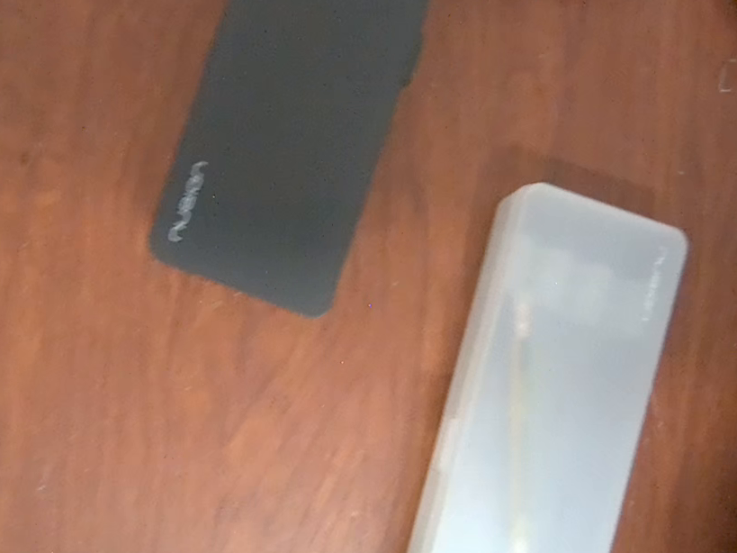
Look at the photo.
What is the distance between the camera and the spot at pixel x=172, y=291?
240 mm
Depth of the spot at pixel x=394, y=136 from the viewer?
253 mm
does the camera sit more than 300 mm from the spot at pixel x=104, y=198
no
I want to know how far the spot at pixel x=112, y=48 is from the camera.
236 mm
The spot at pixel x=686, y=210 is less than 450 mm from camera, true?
yes
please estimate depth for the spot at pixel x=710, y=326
275 mm
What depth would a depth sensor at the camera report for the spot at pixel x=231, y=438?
244 mm
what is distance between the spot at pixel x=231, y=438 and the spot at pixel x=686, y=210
214 mm
